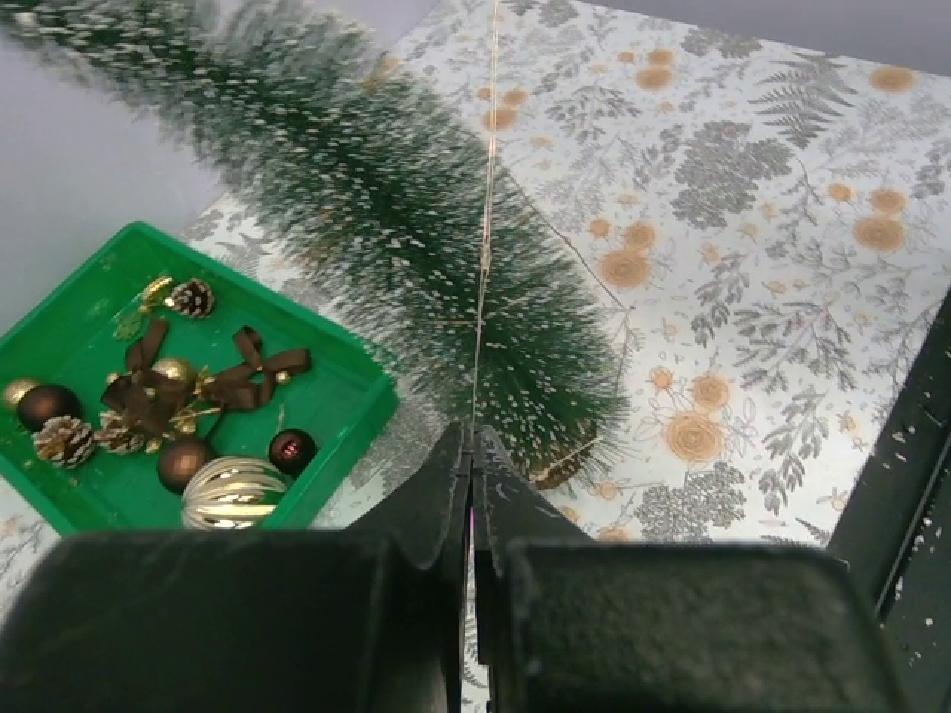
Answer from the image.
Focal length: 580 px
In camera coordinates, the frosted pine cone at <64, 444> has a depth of 49 centimetres.
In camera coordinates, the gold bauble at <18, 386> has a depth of 54 centimetres.
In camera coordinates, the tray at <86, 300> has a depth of 58 centimetres.
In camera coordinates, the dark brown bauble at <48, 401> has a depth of 52 centimetres.
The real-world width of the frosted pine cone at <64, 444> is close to 5 centimetres.
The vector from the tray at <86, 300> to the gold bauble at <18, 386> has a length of 10 centimetres.
